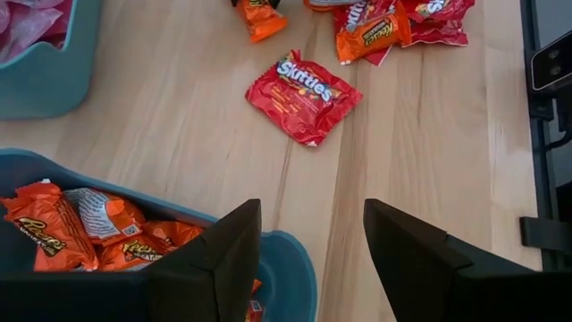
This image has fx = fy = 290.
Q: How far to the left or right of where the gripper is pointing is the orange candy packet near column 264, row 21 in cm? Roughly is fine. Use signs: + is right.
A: -3
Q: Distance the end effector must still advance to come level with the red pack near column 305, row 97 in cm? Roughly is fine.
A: 17
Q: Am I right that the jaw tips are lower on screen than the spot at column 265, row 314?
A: no
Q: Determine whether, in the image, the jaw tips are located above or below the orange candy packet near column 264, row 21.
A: below
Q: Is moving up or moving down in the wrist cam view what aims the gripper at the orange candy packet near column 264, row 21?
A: up
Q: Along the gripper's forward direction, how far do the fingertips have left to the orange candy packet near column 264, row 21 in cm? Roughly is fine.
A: 22
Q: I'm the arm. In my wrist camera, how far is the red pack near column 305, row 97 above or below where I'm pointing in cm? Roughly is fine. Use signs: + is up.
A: 2
